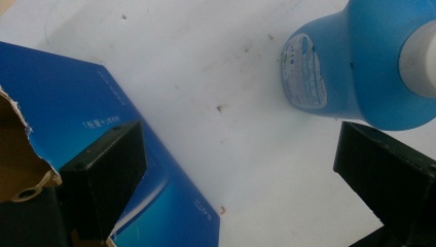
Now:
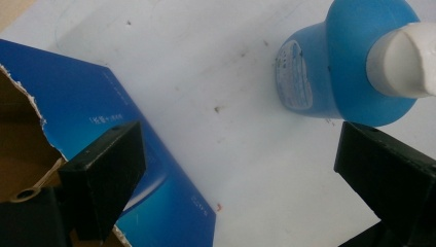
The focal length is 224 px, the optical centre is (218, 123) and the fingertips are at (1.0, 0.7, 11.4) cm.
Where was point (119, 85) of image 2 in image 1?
[116, 85]
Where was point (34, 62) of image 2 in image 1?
[19, 62]
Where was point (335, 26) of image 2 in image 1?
[360, 17]
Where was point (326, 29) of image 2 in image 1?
[347, 21]
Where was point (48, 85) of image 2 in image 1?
[35, 88]
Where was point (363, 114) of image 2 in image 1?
[390, 116]
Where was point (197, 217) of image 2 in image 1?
[201, 222]
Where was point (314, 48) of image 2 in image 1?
[330, 43]
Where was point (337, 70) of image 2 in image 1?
[363, 67]
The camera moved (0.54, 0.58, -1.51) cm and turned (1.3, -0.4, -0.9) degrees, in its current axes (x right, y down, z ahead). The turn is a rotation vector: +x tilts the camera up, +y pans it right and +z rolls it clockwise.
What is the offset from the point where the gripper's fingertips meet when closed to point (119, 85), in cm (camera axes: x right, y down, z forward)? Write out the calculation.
Same point in image 1: (116, 85)
Lens distortion: small
Corrected for the turn = (116, 85) rotated by (-1.3, 0.4, 0.9) degrees = (119, 89)
Disparity in y = 89 − 85 = 4 px, too small to triangulate
Depth by eye ≈ 28.1 cm
Right of the camera = (x − centre x) × depth ÷ focal length = (119 − 218) × 28.1 ÷ 224 = -12.4 cm
Down from the camera = (y − centre y) × depth ÷ focal length = (85 − 123) × 28.1 ÷ 224 = -4.8 cm
From the fingertips = (right, down, depth) − fingertips = (-12.4, -4.8, 28.1) − (1.0, 0.7, 11.4) = (-13.4, -5.5, 16.7) cm
Between the fingers? no
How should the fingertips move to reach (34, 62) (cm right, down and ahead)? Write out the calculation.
Same point in image 1: (19, 62)
Lens distortion: small
Corrected for the turn = (19, 62) rotated by (-1.3, 0.4, 0.9) degrees = (24, 65)
Disparity in x = 24 − 34 = -10 px
Pixels from centre = 24 − 218 = -194 px
Depth = (focal length × move right − pixels from centre × move ahead) ÷ disparity = (224 × 0.54 − (-194) × (-1.51)) ÷ (-10) = (120.96 − 292.94) ÷ (-10) = -171.98 ÷ (-10) = 17.2 cm
Right of the camera ≈ -14.3 cm
Down from the camera ≈ -4.8 cm
From the fingertips = (right, down, depth) − fingertips = (-14.3, -4.8, 17.2) − (1.0, 0.7, 11.4) = (-15.3, -5.5, 5.8) cm
Between the fingers? no
